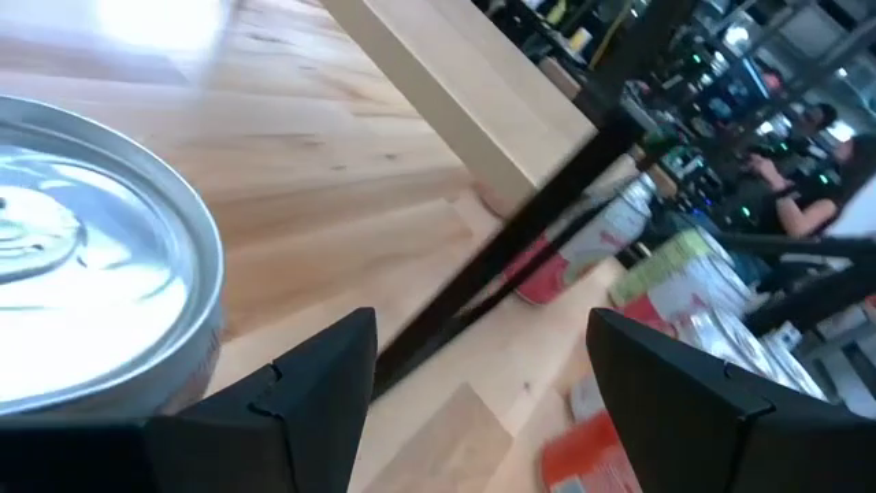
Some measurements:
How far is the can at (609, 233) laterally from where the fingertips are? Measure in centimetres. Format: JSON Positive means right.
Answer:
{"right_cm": 12.1}
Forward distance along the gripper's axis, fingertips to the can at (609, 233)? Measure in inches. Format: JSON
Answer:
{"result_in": 9.2}
